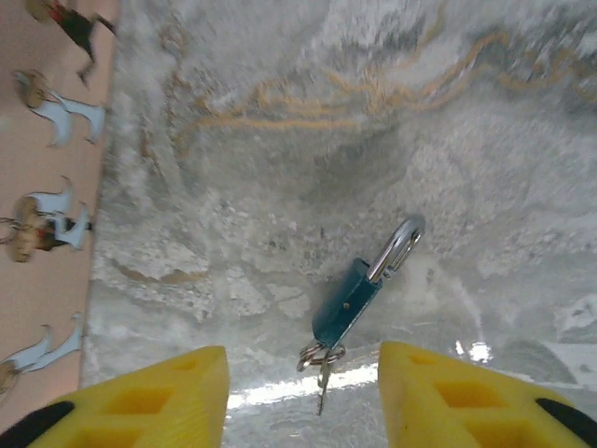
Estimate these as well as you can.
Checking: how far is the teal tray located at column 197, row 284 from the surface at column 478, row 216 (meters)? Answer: teal tray not found
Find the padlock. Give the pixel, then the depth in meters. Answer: column 347, row 301, 0.119 meters
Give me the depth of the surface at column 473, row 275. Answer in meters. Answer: about 0.124 meters
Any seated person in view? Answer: no
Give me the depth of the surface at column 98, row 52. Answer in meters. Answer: about 0.126 meters
